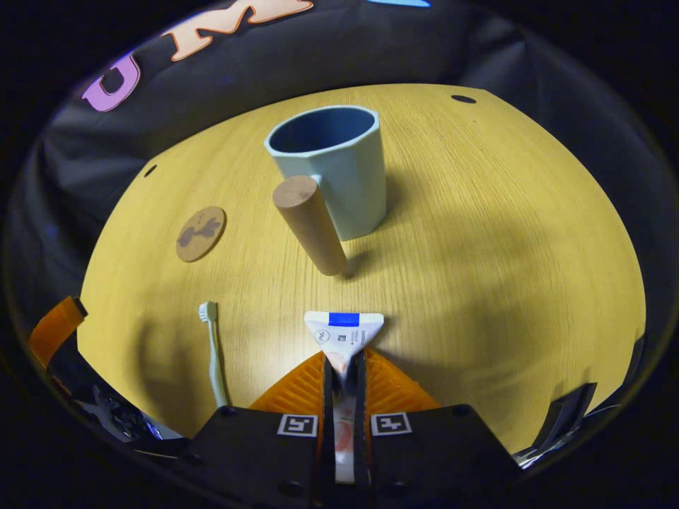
[request] please estimate depth for the surface at (304, 309)
Use meters.
[reply] 0.18 m.
[request] From the camera, how far is the surface at (304, 153) (meters)?
[reply] 0.12 m.
[request] please estimate depth for the surface at (337, 141)
Use meters.
[reply] 0.17 m.
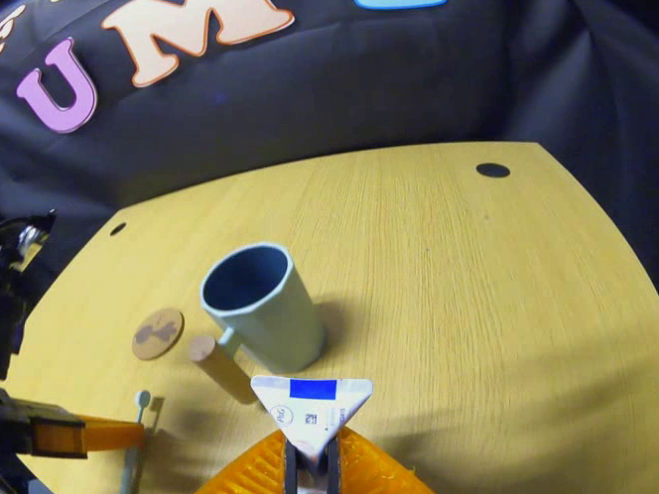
[request] please estimate depth for the surface at (70, 347)
Use meters.
[reply] 0.38 m.
[request] From the camera, how far is the surface at (528, 207) (meters)?
[reply] 0.37 m.
[request] please estimate depth for the surface at (191, 226)
Use meters.
[reply] 0.55 m.
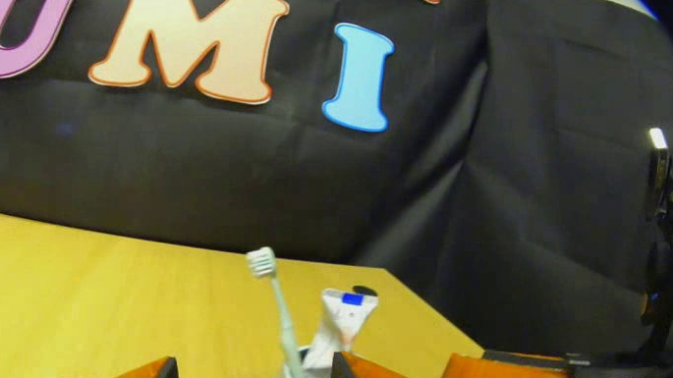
[request] please estimate depth for the surface at (268, 173)
Use meters.
[reply] 0.63 m.
[request] From the camera, how far is the surface at (282, 178) (meters)?
[reply] 0.65 m.
[request] please estimate depth for the surface at (420, 308)
Use meters.
[reply] 0.56 m.
